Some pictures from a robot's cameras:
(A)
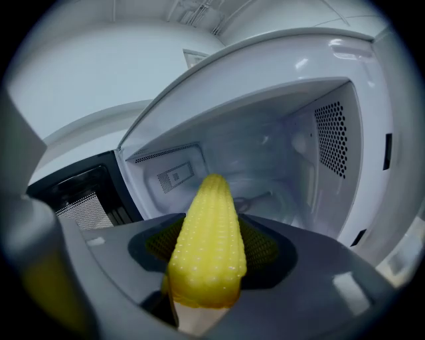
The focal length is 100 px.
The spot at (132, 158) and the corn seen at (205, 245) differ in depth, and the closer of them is the corn seen at (205, 245).
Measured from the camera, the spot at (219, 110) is 6.5 centimeters away.
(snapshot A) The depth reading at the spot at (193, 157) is 37.1 centimeters.
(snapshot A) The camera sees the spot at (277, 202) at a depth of 19.3 centimeters.
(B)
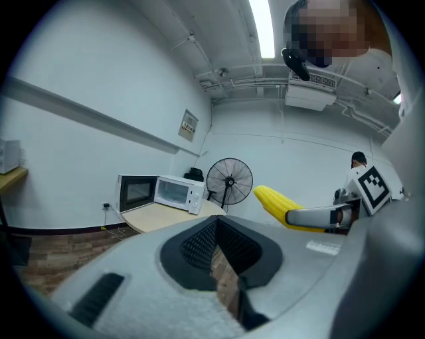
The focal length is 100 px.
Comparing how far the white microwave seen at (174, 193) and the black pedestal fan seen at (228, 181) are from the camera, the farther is the black pedestal fan.
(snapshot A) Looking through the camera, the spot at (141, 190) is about 17.8 centimeters away.
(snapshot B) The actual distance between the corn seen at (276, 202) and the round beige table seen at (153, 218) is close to 72.1 centimeters.
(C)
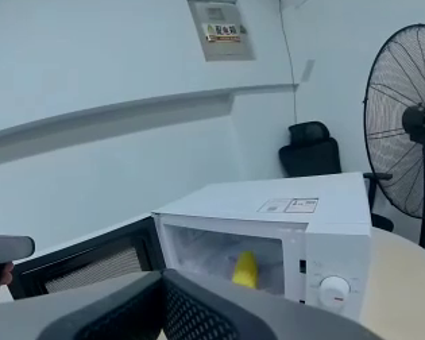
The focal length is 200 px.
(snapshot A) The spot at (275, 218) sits 16.1 centimeters from the camera.
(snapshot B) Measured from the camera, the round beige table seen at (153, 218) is 56.9 centimeters away.
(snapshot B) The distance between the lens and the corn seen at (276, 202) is 15.7 centimeters.
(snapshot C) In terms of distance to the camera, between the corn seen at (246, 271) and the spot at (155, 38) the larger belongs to the spot at (155, 38).
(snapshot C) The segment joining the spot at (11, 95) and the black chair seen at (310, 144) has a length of 195.4 centimeters.
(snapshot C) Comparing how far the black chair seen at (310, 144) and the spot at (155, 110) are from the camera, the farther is the black chair seen at (310, 144).
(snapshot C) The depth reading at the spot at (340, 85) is 143.1 centimeters.
